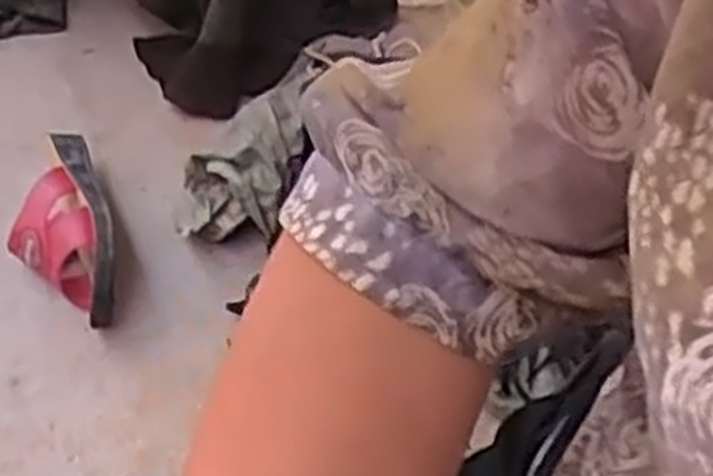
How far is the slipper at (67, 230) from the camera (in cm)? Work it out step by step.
Opposite edges: (78, 134), (78, 309)
Actual size across the view ≈ 16.9 cm
Size in the image = 309 − 134 = 175 px
Focal length ≈ 1050 px
Distance from the camera = focal length × actual size ÷ size in the image = 1050 × 16.9 ÷ 175 = 101.4 cm
